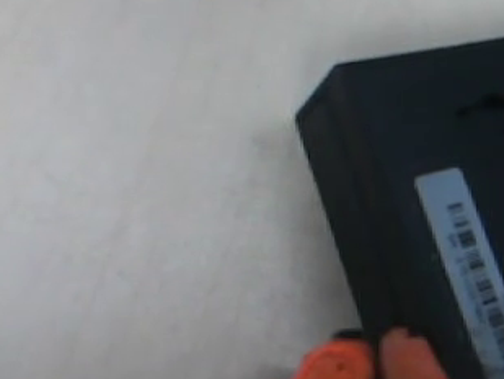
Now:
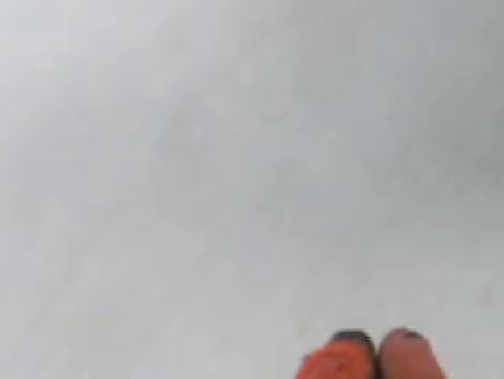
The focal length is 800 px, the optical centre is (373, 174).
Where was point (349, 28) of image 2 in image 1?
out of view
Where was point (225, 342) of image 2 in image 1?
out of view
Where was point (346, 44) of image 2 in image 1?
out of view
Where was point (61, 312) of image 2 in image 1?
out of view
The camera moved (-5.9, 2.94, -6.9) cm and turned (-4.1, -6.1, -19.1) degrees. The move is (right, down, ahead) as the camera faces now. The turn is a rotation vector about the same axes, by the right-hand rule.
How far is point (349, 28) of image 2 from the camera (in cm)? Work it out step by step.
Match in image 1: out of view, so can't triangulate
Depth: about 18.0 cm
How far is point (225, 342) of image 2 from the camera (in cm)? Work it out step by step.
Match in image 1: out of view, so can't triangulate
Depth: about 16.4 cm
